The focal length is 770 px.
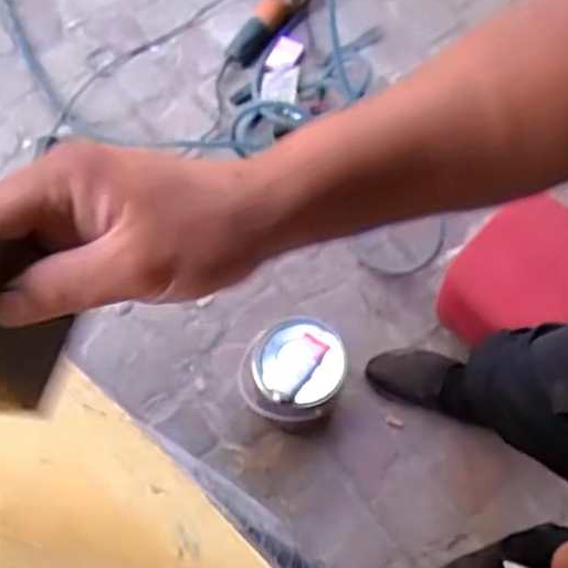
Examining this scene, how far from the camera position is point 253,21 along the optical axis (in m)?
1.619

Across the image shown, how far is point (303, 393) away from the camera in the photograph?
1.229 meters

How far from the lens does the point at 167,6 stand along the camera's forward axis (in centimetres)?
172.0

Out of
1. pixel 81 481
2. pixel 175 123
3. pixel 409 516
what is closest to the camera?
pixel 81 481

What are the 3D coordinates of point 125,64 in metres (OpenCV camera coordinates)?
(-0.345, -0.478, 1.657)

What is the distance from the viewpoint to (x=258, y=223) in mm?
348

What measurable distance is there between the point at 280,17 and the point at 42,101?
0.537 metres

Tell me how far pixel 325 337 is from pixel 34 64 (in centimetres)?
92.2

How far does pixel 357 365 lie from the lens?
139.9 cm

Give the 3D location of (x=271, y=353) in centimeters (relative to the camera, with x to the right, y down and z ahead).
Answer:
(-2.0, 11.0, 124.1)

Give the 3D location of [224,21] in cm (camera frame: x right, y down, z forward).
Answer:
(-13.1, -58.2, 168.0)

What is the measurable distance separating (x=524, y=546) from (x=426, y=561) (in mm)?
162

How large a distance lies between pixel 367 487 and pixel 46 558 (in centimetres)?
100.9

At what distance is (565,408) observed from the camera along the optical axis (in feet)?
2.373

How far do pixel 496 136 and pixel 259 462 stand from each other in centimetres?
103.4

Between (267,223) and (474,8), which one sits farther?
(474,8)

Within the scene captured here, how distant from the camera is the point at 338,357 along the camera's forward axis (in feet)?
4.119

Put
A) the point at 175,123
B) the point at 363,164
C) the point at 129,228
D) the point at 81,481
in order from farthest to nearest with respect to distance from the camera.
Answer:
the point at 175,123 > the point at 81,481 > the point at 363,164 > the point at 129,228

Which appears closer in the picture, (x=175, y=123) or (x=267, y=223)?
(x=267, y=223)

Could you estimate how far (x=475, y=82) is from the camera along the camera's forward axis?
401 mm

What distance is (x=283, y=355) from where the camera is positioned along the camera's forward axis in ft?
4.055

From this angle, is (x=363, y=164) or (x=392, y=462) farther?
(x=392, y=462)

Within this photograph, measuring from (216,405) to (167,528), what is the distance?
34.41 inches
